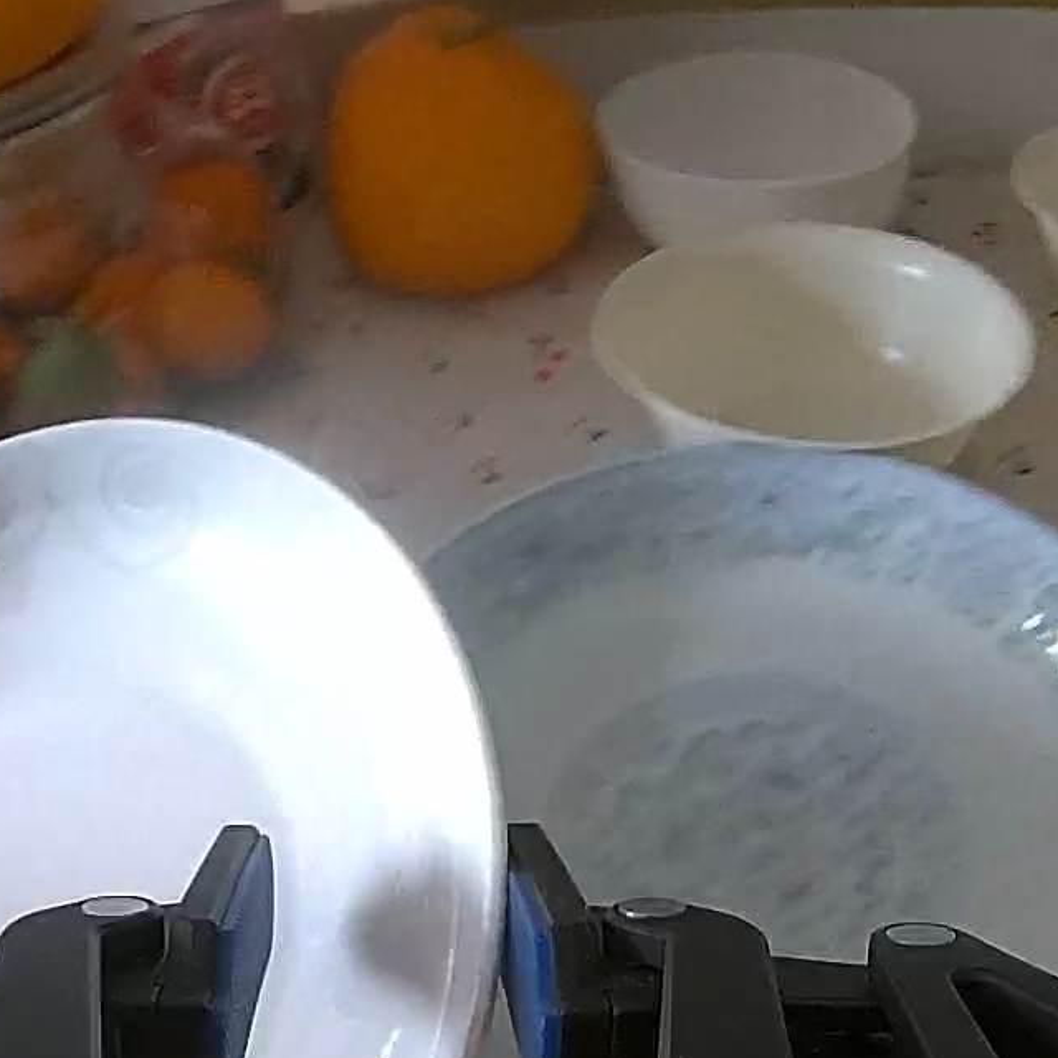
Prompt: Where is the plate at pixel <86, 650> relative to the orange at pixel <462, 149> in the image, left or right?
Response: left

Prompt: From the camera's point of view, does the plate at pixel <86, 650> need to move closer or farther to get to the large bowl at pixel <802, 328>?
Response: farther

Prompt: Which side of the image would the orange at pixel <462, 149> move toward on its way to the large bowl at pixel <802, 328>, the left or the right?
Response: right

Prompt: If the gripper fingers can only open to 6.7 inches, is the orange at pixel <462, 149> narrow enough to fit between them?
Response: yes

